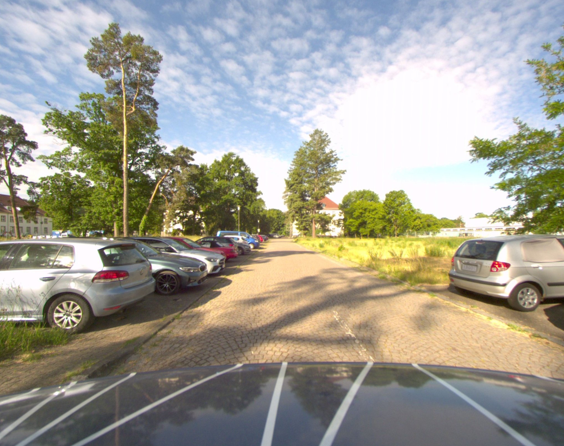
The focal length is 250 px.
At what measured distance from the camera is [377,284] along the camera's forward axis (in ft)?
27.1

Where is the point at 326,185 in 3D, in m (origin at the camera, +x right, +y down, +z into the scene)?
(11.40, -9.43, 64.63)

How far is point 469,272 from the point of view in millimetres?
5568

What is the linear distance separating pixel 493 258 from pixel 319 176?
64.8 metres

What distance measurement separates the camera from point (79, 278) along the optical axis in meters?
3.93

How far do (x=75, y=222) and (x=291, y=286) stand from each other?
76.1 meters

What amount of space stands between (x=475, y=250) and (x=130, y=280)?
24.7ft

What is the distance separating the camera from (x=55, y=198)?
65.3m

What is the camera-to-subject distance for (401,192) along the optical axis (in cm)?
5781

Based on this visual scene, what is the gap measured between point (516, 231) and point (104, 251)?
11871 mm

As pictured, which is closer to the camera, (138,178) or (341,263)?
(341,263)

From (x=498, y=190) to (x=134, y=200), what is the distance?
55.7m

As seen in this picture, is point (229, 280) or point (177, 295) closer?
point (177, 295)

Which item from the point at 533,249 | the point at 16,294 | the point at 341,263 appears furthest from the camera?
the point at 341,263

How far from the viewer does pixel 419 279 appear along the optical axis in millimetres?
8143

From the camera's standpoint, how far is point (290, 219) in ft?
239

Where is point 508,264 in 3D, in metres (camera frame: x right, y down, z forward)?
(4.49, 0.82, 4.90)

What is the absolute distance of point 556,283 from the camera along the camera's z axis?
4.74 m

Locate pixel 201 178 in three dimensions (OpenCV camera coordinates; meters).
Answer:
(-20.37, -11.05, 64.81)

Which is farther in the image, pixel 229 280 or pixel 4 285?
pixel 229 280

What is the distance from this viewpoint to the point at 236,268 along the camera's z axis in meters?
12.5

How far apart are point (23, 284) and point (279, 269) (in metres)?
8.62

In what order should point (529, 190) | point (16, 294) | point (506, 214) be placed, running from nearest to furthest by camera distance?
point (16, 294), point (529, 190), point (506, 214)
